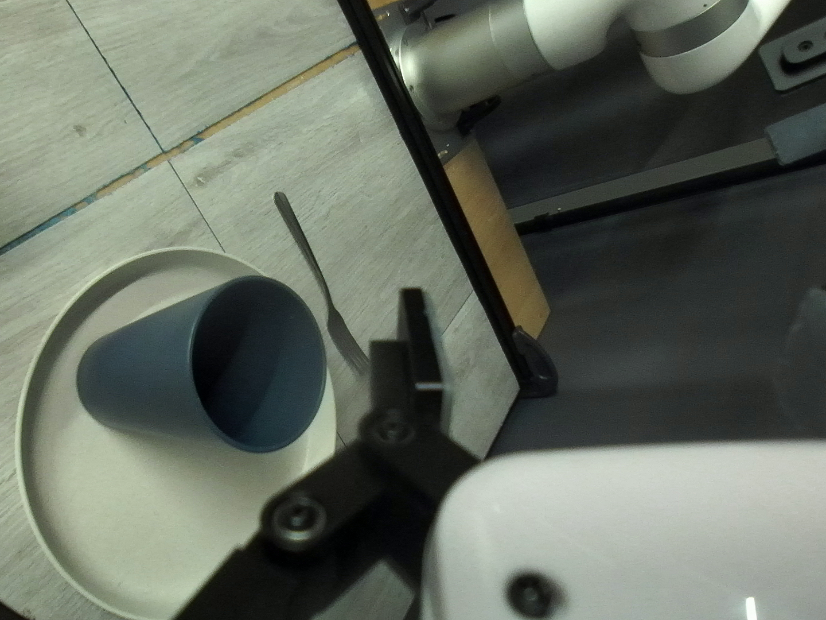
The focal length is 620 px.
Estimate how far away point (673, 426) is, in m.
0.659
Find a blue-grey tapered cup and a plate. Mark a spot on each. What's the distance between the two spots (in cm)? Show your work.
Blue-grey tapered cup: at (211, 369), depth ≈ 40.0 cm
Plate: at (142, 502), depth ≈ 41.1 cm
Difference in the image plane ≈ 10.1 cm
Depth difference = 41.1 − 40.0 = 1.1 cm
Distance = √(difference in the image plane² + depth difference²) = √(10.1² + 1.1²) = 10.2 cm
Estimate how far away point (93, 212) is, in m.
0.416
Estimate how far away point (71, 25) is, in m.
0.421
